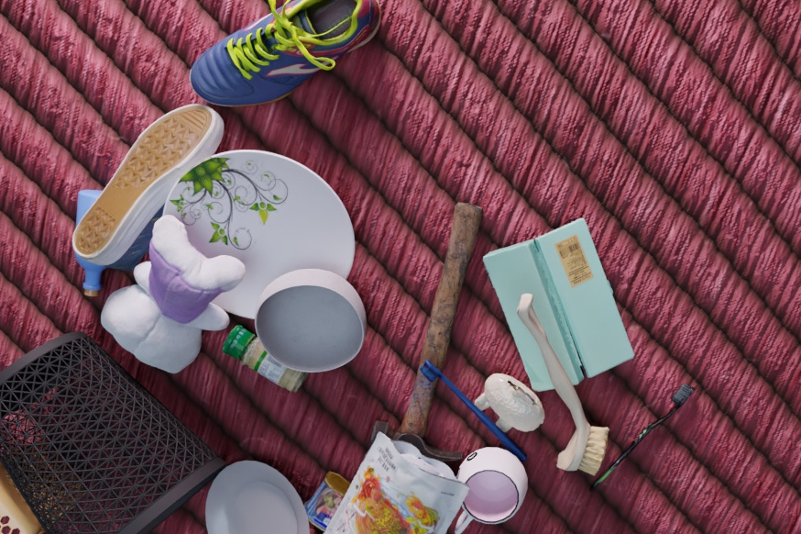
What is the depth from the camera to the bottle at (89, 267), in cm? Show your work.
Edges: (87, 189), (91, 296)
Physical size across the view ≈ 13.4 cm
Apparent size = sqrt((91 - 87)^2 + (296 - 189)^2) = 107 px
Focal length ≈ 840 px
Distance from the camera = focal length * physical size / apparent size = 840 * 13.4 / 107 = 105.2 cm
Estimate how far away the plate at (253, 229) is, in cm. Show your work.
Edges: (176, 183), (255, 317)
Physical size across the view ≈ 19.0 cm
Apparent size = sqrt((255 - 176)^2 + (317 - 183)^2) = 156 px
Distance from the camera = focal length * physical size / apparent size = 840 * 19.0 / 156 = 102.3 cm
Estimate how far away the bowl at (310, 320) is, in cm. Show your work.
Edges: (255, 320), (366, 320)
Physical size across the view ≈ 13.6 cm
Apparent size = 366 - 255 = 111 px
Distance from the camera = focal length * physical size / apparent size = 840 * 13.6 / 111 = 102.9 cm
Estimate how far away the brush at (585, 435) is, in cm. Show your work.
Edges: (532, 294), (578, 471)
Physical size across the view ≈ 21.6 cm
Apparent size = sqrt((578 - 532)^2 + (471 - 294)^2) = 183 px
Distance from the camera = focal length * physical size / apparent size = 840 * 21.6 / 183 = 99.1 cm
